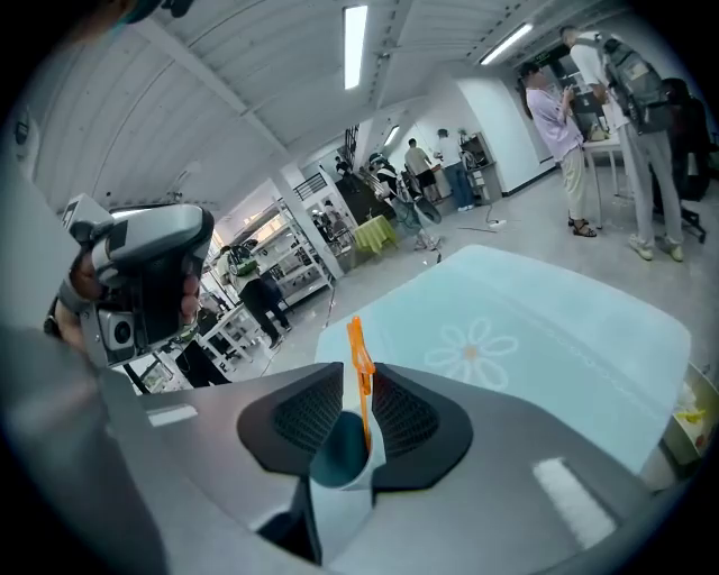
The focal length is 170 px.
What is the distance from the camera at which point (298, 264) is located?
3851 millimetres

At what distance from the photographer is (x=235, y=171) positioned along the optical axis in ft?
7.925

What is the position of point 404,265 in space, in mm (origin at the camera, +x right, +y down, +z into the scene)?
(654, -249, 2405)

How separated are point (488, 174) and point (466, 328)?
3578 mm

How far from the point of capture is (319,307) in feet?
9.424

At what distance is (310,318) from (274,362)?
0.867m

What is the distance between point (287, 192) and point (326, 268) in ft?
6.070

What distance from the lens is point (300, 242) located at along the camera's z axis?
2.944 meters

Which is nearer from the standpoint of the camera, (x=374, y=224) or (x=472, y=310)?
(x=472, y=310)

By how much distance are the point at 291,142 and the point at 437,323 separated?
4007 mm

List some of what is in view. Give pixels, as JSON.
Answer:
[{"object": "cup", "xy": [334, 449]}, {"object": "orange star stick", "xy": [357, 361]}]

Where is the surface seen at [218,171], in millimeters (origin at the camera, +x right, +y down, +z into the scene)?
(-2417, -1909, 2074)

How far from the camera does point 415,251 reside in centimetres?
262.9

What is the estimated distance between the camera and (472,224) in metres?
2.275

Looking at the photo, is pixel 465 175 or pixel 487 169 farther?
pixel 465 175

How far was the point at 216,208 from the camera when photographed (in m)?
2.938

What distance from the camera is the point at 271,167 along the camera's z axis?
2886mm

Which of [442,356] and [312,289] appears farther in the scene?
[312,289]
